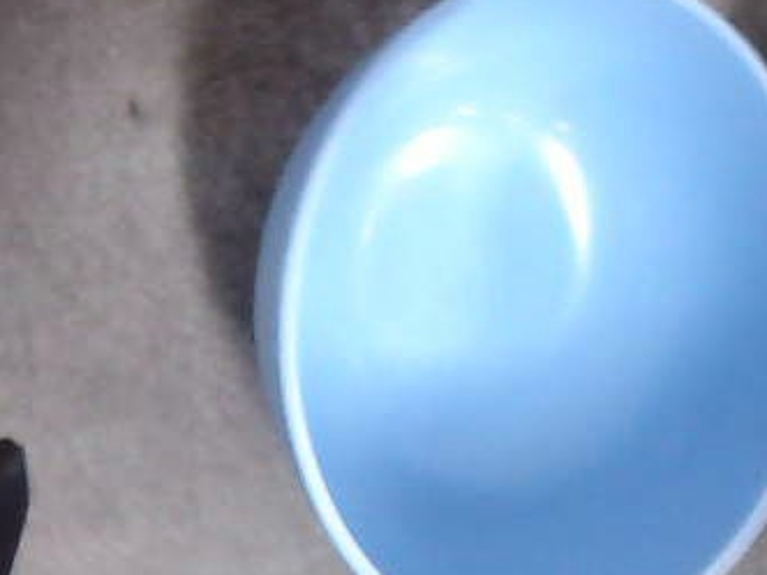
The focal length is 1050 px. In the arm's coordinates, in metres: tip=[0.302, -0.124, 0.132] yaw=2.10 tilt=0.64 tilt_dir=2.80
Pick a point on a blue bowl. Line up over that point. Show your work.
Blue bowl: pixel (544, 269)
Going straight down, the gripper lands at: (160, 369)
Gap right in the picture ≈ 0.095 m
Gap up in the picture ≈ 0.020 m
Picture right, in the arm's axes = (cos(yaw), sin(yaw)) = (cos(2.10), sin(2.10)) = (-0.505, 0.863)
Picture up, in the arm's axes = (-sin(yaw), cos(yaw)) = (-0.863, -0.505)
Move = gap right * picture right + gap up * picture up = 0.095 * (-0.505, 0.863) + 0.020 * (-0.863, -0.505) = (-0.065, 0.072) m
New position = tip + move = (0.302, -0.124) + (-0.065, 0.072) = (0.237, -0.052) m
Length of the move = sqrt((-0.065)^2 + 0.072^2) = 0.097 m
Lined up to begin with (within 0.02 m)? 0.097 >= 0.02, so no
